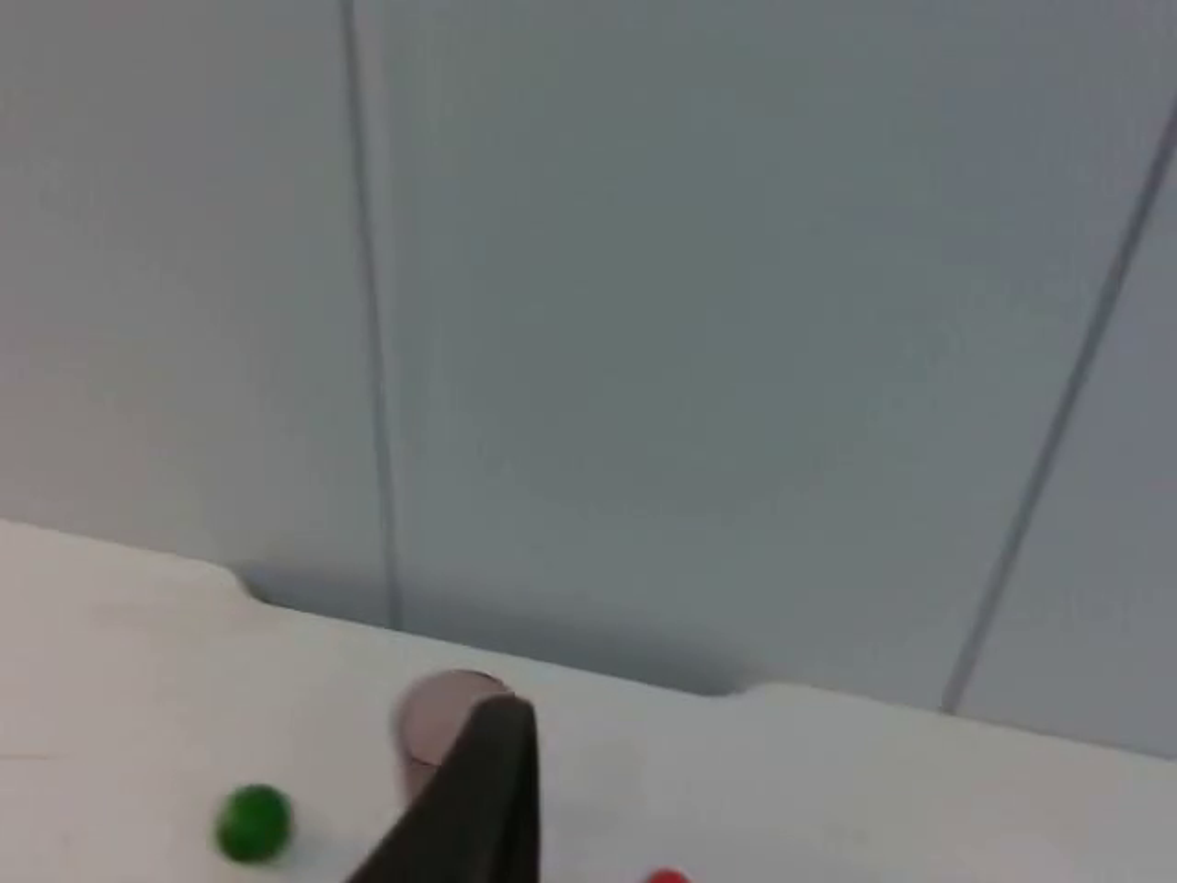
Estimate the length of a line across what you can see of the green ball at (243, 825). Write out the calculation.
True span ≈ 4.3 cm
Edge pixels: (216, 825), (293, 825)
Apparent span = 293 − 216 = 77 px
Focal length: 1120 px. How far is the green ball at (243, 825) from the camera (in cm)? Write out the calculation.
Depth = focal length × true span ÷ apparent span = 1120 × 4.3 ÷ 77 = 62.5 cm
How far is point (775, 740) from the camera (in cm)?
75.0
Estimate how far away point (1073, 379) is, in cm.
59.6
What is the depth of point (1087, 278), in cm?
55.9
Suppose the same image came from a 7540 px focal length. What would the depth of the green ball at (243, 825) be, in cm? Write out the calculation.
Depth = focal length × true span ÷ apparent span = 7540 × 4.3 ÷ 77 = 421.1 cm
